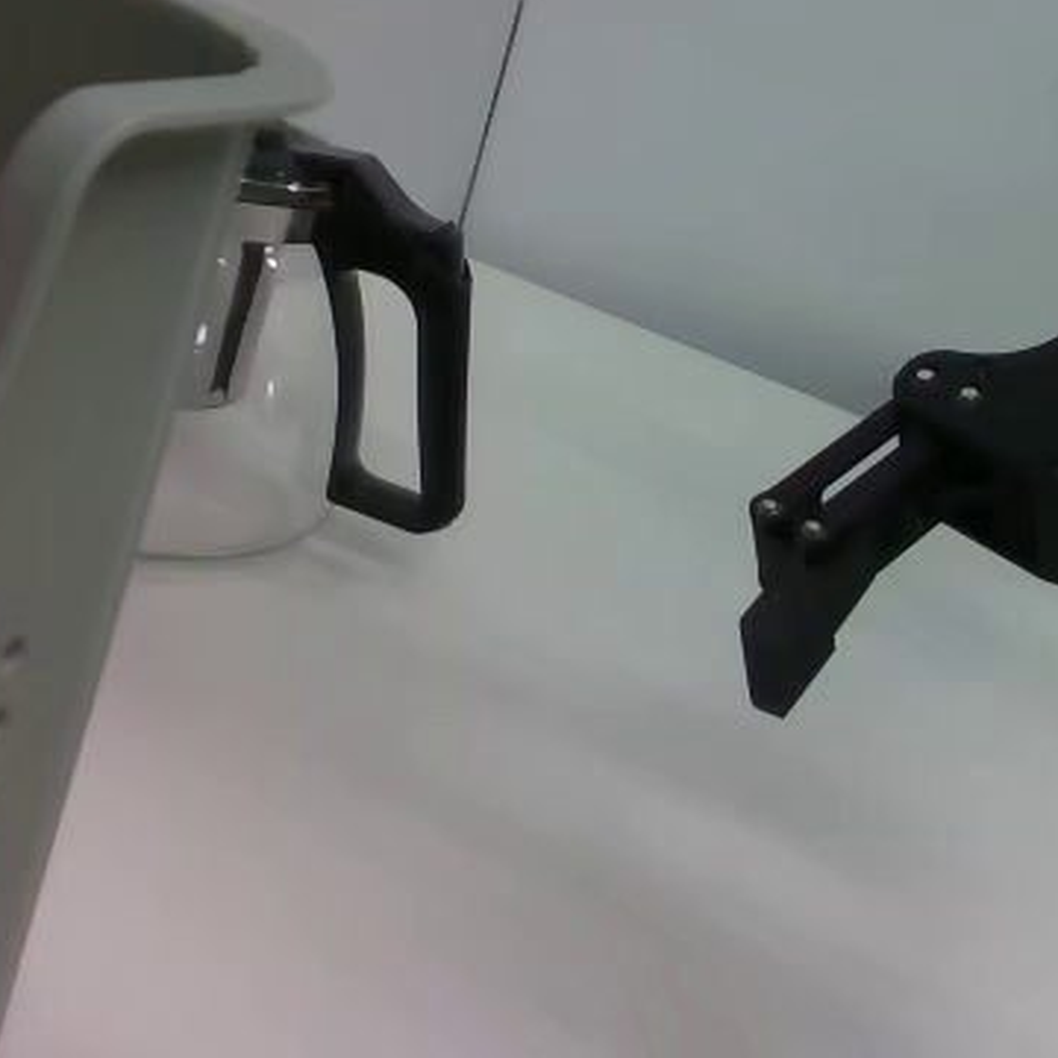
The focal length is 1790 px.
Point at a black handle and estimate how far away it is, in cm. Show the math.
Pixel: (371, 233)
Edge pixels: (375, 159), (414, 533)
Size in pixels = √((414 − 375)² + (533 − 159)²) = 376 px
Real size ≈ 11.1 cm
Depth = focal length × real size / size in pixels = 1790 × 11.1 / 376 = 52.8 cm
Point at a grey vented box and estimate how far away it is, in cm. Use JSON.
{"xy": [89, 104], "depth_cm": 19.1}
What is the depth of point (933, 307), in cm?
87.3
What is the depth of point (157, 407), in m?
0.234
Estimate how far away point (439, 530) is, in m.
0.530
